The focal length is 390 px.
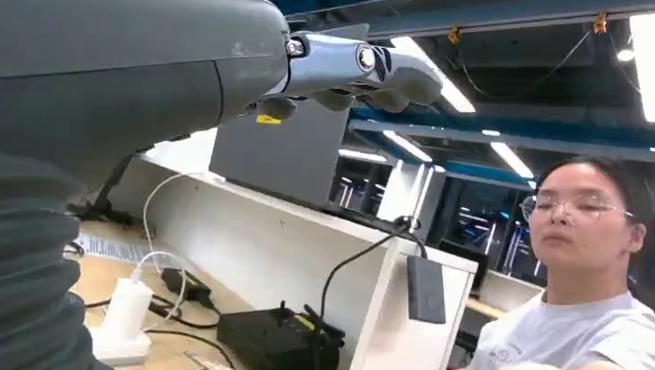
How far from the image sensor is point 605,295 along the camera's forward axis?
1.986 ft

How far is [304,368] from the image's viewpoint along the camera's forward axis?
21.22 inches

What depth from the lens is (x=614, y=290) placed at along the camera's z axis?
0.60 metres

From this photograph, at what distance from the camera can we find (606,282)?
601mm

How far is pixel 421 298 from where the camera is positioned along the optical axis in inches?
15.41

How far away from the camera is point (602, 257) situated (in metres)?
0.59

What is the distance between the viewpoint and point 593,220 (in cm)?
58.1

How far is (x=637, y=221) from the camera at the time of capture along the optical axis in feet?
1.88
